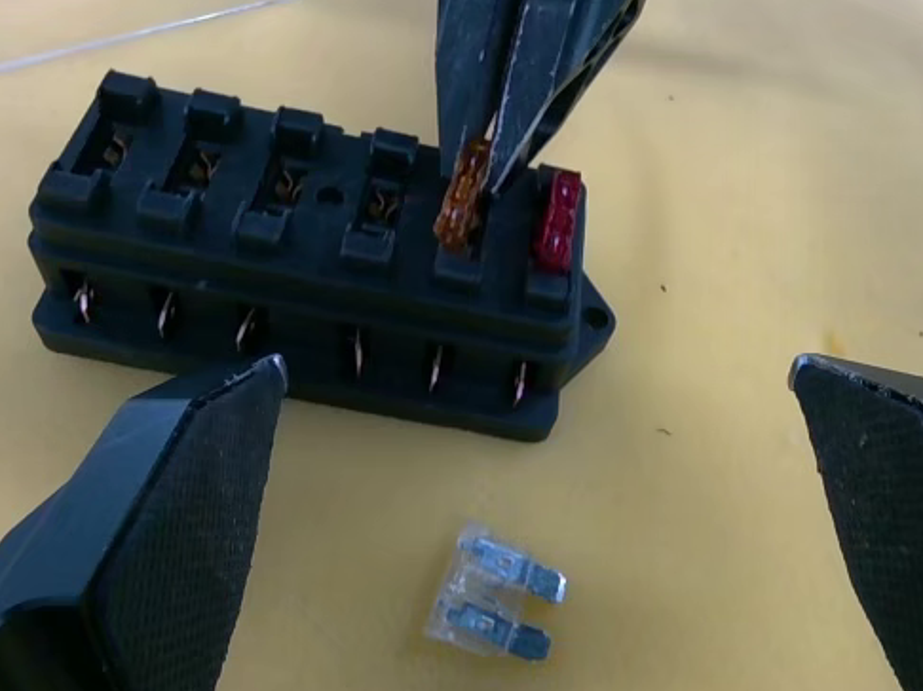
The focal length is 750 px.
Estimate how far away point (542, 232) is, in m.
0.13
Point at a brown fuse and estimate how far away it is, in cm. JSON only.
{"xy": [464, 200], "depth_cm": 12.4}
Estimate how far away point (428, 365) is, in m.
0.14
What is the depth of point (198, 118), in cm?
13.9
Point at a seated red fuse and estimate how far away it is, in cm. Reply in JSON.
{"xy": [559, 219], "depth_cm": 13.1}
